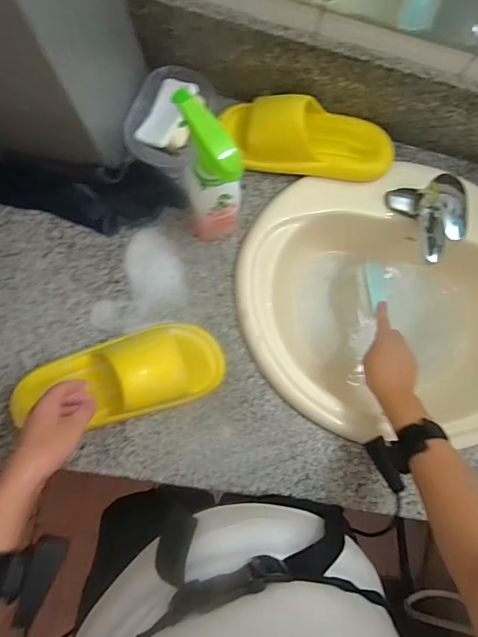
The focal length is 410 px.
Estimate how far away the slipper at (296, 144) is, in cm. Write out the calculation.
Opposite edges: (224, 126), (394, 145)
Actual size across the line of sight ≈ 25.3 cm
Size in the image = √((394 - 224)² + (145 - 126)²) = 171 px
Distance = focal length · actual size / size in the image = 410 · 25.3 / 171 = 60.7 cm
